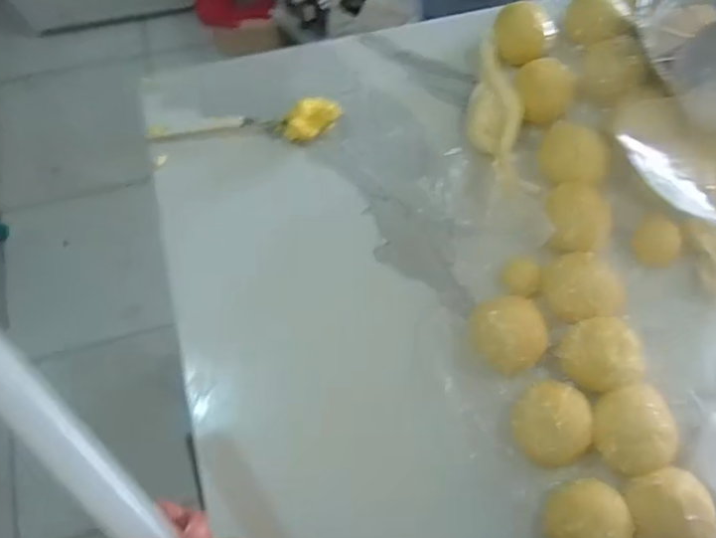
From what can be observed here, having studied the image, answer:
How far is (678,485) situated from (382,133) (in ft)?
1.403

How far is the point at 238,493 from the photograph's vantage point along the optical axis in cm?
49.3

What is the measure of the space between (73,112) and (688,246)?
1.599 meters

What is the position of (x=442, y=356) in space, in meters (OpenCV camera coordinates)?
(0.076, 0.076, 0.496)

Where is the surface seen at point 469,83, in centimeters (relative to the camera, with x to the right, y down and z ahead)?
(12.4, -19.9, 62.4)

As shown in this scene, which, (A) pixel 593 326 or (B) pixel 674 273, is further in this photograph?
(B) pixel 674 273

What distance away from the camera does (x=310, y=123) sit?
0.605 meters

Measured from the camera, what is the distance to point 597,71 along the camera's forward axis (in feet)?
1.868

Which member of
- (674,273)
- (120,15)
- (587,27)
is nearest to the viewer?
(674,273)

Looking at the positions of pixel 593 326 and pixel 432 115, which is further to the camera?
pixel 432 115

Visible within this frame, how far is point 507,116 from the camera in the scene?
57.0 centimetres

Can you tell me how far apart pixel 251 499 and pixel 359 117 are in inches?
15.01

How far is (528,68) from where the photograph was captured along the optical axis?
58.2 centimetres

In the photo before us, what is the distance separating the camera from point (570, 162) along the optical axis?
0.523 meters

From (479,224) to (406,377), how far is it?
0.156 metres

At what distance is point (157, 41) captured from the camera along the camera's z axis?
1.644 metres

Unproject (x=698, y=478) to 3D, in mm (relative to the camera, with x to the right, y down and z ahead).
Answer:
(274, 169, 423)

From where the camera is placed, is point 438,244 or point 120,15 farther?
point 120,15

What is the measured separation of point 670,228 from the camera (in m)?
0.514

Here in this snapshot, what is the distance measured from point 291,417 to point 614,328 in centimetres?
28.8

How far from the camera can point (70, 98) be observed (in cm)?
166.5

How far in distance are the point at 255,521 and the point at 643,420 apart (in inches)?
12.77

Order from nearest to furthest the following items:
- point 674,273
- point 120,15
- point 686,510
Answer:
point 686,510 → point 674,273 → point 120,15
